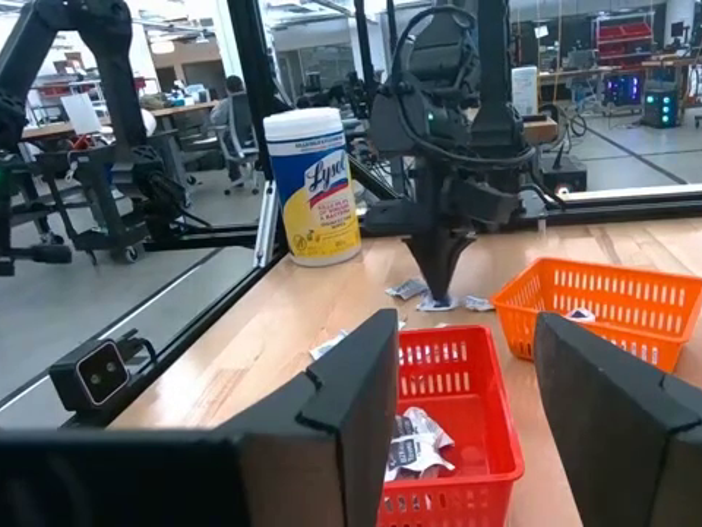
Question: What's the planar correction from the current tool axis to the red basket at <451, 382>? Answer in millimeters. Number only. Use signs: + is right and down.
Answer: 13, 167

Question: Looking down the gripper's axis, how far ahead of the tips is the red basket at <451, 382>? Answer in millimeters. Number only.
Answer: 229

